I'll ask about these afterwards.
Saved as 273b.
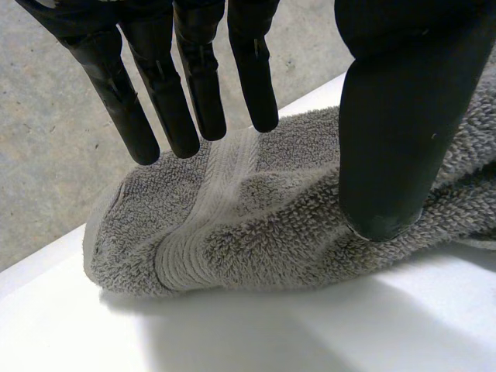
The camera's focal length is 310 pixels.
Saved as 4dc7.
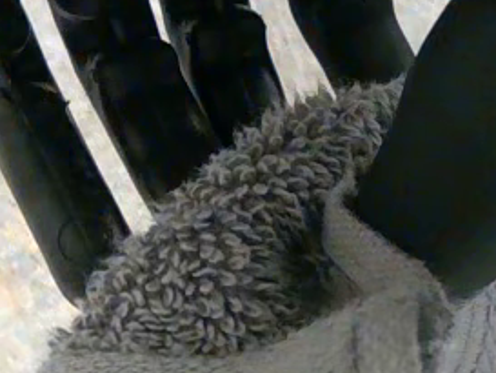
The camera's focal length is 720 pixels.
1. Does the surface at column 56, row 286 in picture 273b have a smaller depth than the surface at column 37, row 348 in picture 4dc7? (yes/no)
Yes.
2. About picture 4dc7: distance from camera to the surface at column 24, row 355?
626 millimeters.
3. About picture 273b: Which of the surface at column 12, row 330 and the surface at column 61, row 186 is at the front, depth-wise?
The surface at column 12, row 330.
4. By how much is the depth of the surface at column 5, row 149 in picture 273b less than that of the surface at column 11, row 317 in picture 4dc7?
180 millimeters.
